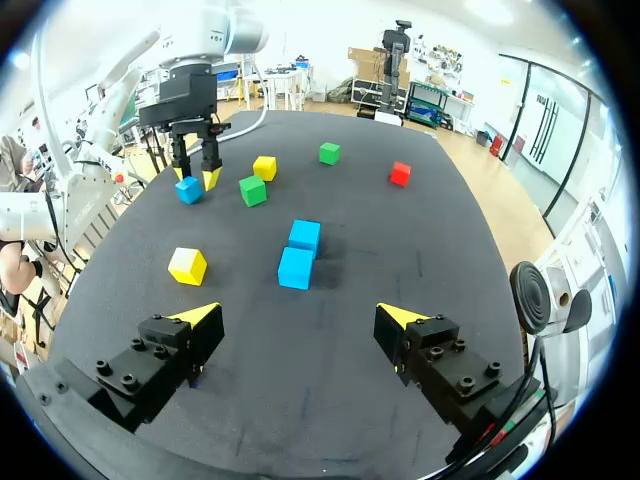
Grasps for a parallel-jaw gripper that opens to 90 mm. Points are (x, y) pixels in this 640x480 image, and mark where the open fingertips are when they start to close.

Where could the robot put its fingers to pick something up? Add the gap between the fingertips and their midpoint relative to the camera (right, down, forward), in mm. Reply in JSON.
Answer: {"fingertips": [[317, 153], [342, 161]], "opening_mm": 53, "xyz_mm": [45, -143, 384]}

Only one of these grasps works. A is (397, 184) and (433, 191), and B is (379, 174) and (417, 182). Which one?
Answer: B

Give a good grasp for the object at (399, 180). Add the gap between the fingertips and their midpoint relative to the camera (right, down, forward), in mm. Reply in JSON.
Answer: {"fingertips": [[385, 173], [411, 182]], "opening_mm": 51, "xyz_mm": [169, -100, 349]}

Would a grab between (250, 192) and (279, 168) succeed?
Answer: No

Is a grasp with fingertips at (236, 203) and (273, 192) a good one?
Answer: Yes

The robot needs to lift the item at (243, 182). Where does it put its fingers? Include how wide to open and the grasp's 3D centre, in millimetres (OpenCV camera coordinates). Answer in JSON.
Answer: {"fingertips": [[236, 201], [269, 189]], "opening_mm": 53, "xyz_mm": [-77, -55, 302]}

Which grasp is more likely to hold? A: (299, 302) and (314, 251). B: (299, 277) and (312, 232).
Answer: A

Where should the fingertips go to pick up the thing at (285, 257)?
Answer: [[272, 269], [321, 277]]

